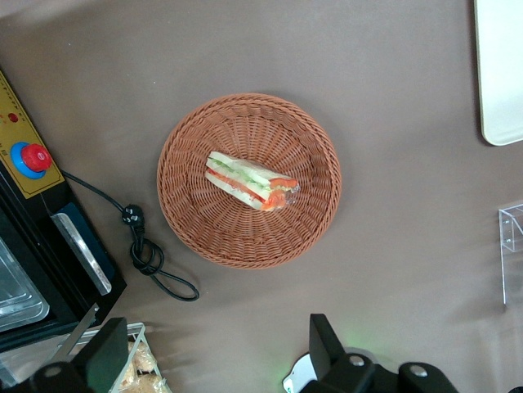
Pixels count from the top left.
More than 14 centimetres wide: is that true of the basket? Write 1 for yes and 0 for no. 1
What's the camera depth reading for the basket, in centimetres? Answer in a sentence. Measured from the camera, the basket is 55.9 centimetres away.
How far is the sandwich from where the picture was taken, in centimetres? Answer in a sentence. The depth at the sandwich is 46.2 centimetres.
